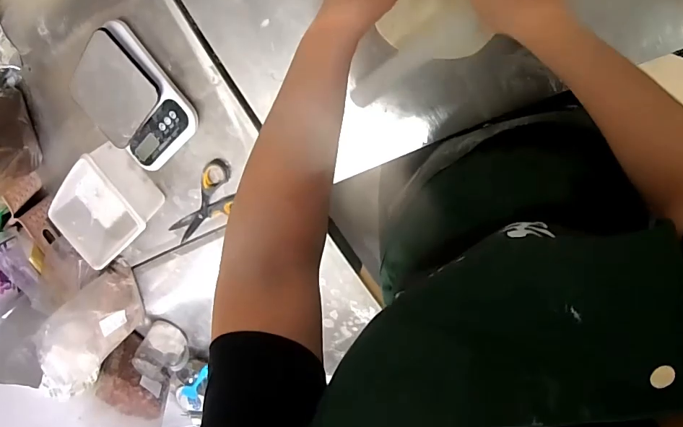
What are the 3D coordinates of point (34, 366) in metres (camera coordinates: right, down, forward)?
(-0.505, 0.244, 0.564)

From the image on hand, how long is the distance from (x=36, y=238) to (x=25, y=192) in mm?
93

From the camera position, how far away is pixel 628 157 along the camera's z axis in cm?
30.4

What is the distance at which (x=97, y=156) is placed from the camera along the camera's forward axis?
1.881 feet

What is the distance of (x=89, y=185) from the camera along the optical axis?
703 millimetres

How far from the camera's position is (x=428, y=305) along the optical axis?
0.256 metres

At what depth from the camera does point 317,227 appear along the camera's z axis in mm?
355

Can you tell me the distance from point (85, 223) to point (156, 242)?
0.506 ft

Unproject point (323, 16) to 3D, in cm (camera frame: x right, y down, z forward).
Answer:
(-1.7, -16.2, 34.0)

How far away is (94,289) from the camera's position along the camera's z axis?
767mm

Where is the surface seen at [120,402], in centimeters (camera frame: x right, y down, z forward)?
(-50.1, 41.8, 83.9)

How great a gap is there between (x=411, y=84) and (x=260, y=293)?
0.284 metres

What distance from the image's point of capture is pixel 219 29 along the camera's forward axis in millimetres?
490

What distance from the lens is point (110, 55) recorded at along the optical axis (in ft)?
1.654

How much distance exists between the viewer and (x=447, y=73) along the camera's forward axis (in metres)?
0.439
